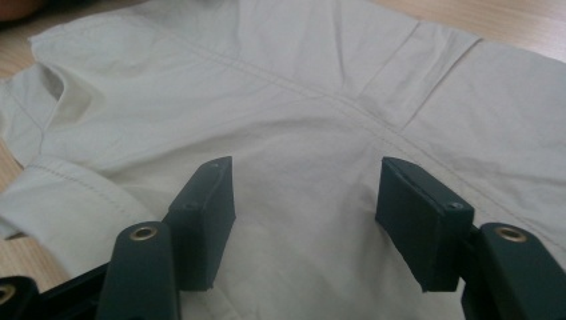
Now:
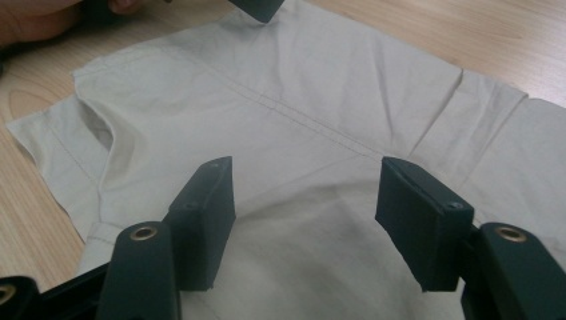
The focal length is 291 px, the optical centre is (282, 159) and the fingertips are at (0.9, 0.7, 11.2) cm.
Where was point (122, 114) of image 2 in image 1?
[80, 76]
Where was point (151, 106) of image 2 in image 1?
[110, 68]
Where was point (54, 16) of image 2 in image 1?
out of view
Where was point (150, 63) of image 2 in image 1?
[109, 29]
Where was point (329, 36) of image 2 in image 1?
out of view
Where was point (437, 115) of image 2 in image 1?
[389, 59]
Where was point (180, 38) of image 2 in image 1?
[144, 8]
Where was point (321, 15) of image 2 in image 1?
out of view
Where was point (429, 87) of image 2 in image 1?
[384, 35]
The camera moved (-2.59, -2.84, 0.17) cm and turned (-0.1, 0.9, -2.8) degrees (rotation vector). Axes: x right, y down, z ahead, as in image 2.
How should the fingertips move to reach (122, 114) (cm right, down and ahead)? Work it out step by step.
In image 1: (80, 76)
Lens distortion: small
With the camera's turn undone = (80, 76) rotated by (0.1, -0.9, 2.8) degrees = (77, 65)
Parallax in y = 65 − 114 = -49 px
Pixels from centre = 65 − 159 = -94 px
Depth = (focal length × move down − pixels from centre × move ahead) ÷ parallax = (291 × (-2.84) − (-94) × 0.17) ÷ (-49) = (-826.44 − (-15.98)) ÷ (-49) = -810.46 ÷ (-49) = 16.5 cm
Right of the camera = (x − centre x) × depth ÷ focal length = (122 − 282) × 16.5 ÷ 291 = -9.1 cm
Down from the camera = (y − centre y) × depth ÷ focal length = (114 − 159) × 16.5 ÷ 291 = -2.6 cm
From the fingertips = (right, down, depth) − fingertips = (-9.1, -2.6, 16.5) − (0.9, 0.7, 11.2) = (-10.0, -3.3, 5.3) cm
Between the fingers? no
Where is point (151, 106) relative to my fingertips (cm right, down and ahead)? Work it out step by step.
In image 1: (110, 68)
Lens distortion: small
With the camera's turn undone = (110, 68) rotated by (0.1, -0.9, 2.8) degrees = (108, 58)
Parallax in y = 58 − 106 = -48 px
Pixels from centre = 58 − 159 = -101 px
Depth = (focal length × move down − pixels from centre × move ahead) ÷ parallax = (291 × (-2.84) − (-101) × 0.17) ÷ (-48) = (-826.44 − (-17.17)) ÷ (-48) = -809.27 ÷ (-48) = 16.9 cm
Right of the camera = (x − centre x) × depth ÷ focal length = (151 − 282) × 16.9 ÷ 291 = -7.6 cm
Down from the camera = (y − centre y) × depth ÷ focal length = (106 − 159) × 16.9 ÷ 291 = -3.1 cm
From the fingertips = (right, down, depth) − fingertips = (-7.6, -3.1, 16.9) − (0.9, 0.7, 11.2) = (-8.5, -3.8, 5.7) cm
Between the fingers? no
